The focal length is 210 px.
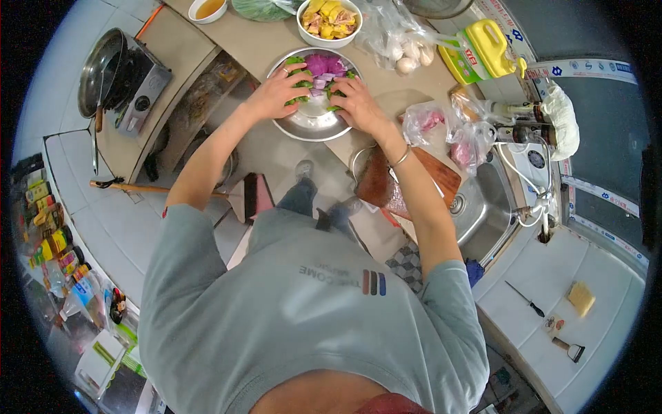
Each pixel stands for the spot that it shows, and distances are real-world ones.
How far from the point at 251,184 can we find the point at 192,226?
1087mm

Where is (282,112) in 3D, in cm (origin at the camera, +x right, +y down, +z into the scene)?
(-10.7, -18.1, 40.8)

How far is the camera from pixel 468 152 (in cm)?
49.2

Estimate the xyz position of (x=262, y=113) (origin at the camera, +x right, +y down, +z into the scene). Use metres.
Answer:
(-0.142, -0.168, 0.376)

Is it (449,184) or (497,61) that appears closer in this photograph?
(497,61)

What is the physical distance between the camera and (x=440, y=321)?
0.200 metres

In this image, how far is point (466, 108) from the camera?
0.475 meters

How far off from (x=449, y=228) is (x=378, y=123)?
0.788ft

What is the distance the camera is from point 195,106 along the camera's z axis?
816 mm

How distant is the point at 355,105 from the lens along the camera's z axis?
393 mm

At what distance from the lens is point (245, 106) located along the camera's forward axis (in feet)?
1.188

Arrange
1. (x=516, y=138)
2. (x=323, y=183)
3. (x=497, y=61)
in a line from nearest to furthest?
(x=497, y=61), (x=516, y=138), (x=323, y=183)

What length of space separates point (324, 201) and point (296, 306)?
45.82 inches

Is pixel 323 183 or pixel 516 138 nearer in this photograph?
pixel 516 138

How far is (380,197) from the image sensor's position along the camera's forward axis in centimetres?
53.5

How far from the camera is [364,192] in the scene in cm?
53.2

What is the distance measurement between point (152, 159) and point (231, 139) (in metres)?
0.825

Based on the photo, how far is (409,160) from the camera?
369mm

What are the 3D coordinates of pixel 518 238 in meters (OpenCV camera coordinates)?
(0.833, 0.177, 0.673)

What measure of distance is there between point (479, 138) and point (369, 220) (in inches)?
39.91

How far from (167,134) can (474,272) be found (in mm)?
1558

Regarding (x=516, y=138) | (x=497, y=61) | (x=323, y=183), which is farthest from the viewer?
(x=323, y=183)
